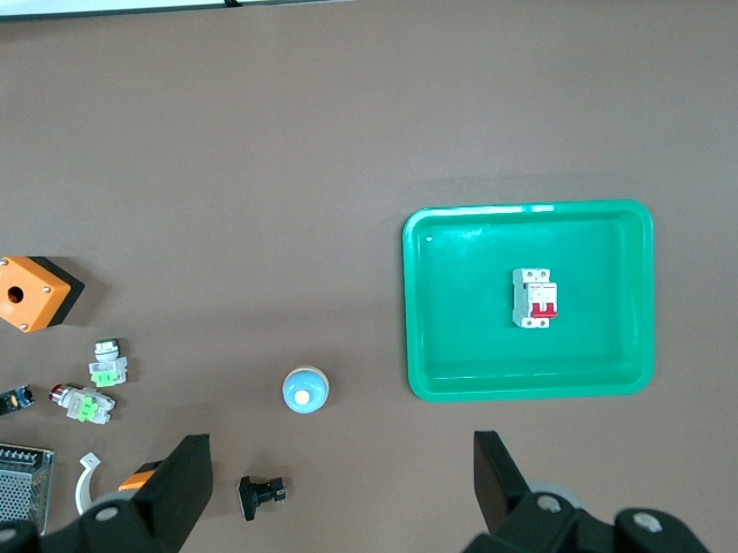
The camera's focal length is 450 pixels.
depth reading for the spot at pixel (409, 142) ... 61 cm.
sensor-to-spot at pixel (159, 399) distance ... 64 cm.
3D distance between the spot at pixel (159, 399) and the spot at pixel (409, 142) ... 51 cm.
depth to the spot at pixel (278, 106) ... 61 cm.
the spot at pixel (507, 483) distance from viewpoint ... 12 cm.
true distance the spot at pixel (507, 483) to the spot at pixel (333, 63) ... 61 cm.
